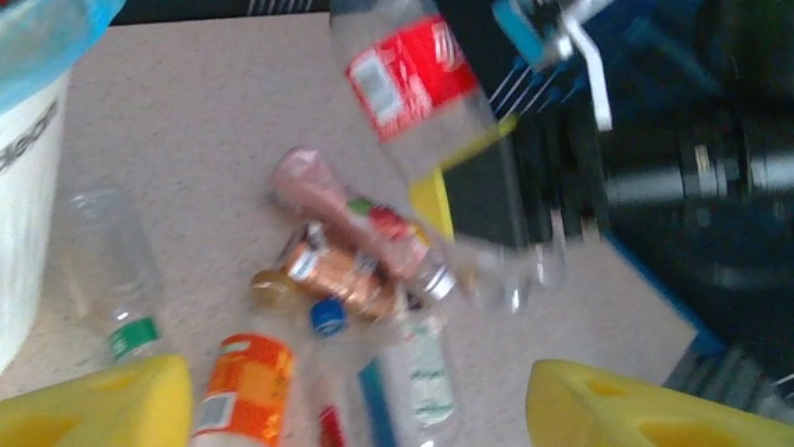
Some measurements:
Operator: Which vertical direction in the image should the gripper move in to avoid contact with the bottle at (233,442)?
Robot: up
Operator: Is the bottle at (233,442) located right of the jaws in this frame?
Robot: no
